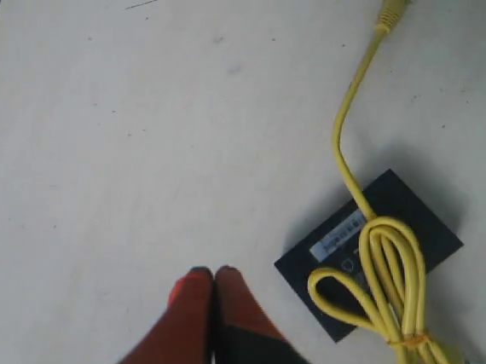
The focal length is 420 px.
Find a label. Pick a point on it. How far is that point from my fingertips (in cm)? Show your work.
Where the fingertips would meet: at (217, 297), depth ≈ 12.0 cm
Label: at (352, 225), depth ≈ 22.9 cm
Ahead = object depth − fingertip depth = 22.9 − 12.0 = 10.9 cm
Right of the fingertips ≈ 7.5 cm
Down from the fingertips ≈ -1.0 cm
Total distance = √(ahead² + right² + down²) = √(10.9² + 7.5² + (-1.0)²) = 13.3 cm
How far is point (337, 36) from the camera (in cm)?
26.9
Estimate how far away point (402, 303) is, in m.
0.216
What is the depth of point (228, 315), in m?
0.089
